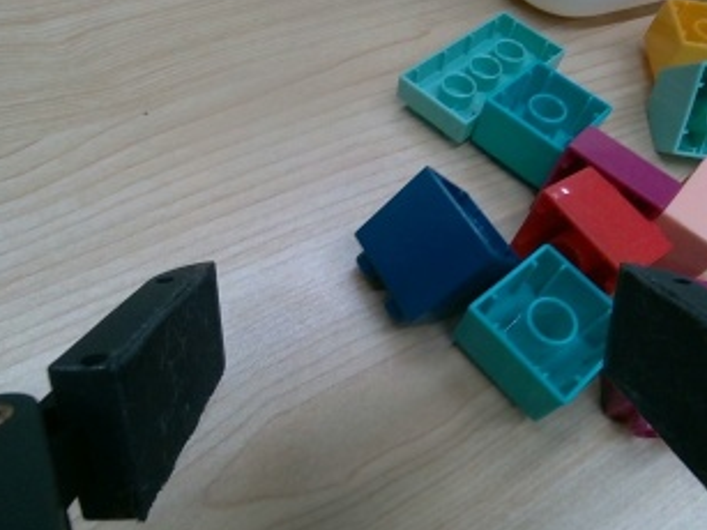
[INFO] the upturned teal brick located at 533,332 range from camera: 12.4cm
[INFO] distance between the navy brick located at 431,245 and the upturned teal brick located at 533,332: 3.4cm
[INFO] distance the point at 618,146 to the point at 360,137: 8.5cm
